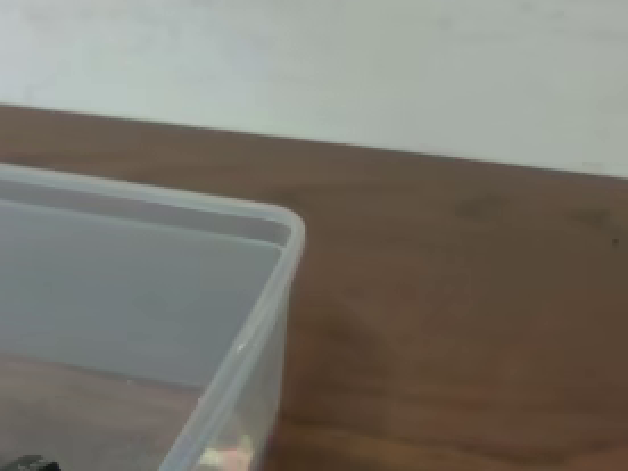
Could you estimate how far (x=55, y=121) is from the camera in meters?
0.646

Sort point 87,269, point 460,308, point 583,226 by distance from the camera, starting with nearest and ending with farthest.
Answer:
point 87,269, point 460,308, point 583,226

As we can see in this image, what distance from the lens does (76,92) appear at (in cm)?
65.2

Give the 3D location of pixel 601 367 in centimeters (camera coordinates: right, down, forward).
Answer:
(15.4, 7.0, 37.6)

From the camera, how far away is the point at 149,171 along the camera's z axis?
1.852 feet

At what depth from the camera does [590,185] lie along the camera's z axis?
1.866 ft

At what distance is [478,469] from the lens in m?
0.317

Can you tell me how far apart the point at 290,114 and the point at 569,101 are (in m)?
0.226

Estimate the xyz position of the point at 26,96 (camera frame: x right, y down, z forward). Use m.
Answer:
(-0.240, -0.117, 0.666)

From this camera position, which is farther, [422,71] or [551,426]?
[422,71]

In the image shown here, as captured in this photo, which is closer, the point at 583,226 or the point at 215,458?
the point at 215,458

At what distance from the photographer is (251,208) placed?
0.323 meters

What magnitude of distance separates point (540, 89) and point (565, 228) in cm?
12.3

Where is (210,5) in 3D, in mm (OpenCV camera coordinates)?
(-77, -177, 589)

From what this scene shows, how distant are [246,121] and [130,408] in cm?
33.2

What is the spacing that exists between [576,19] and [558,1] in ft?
0.064

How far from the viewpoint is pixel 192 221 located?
33.3cm

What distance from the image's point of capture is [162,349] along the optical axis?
0.358 meters

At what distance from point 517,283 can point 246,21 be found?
299mm

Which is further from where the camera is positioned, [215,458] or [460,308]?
[460,308]

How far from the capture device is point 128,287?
0.349m

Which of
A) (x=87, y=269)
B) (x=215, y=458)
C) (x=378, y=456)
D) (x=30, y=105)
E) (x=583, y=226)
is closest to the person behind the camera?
(x=215, y=458)

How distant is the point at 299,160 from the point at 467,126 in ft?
0.453
